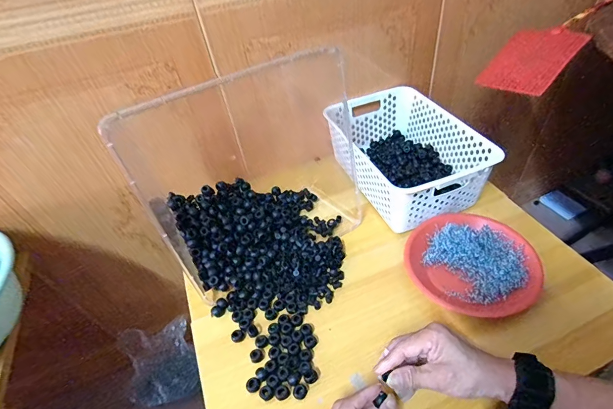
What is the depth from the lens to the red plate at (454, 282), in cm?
52.6
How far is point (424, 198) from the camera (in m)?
0.61
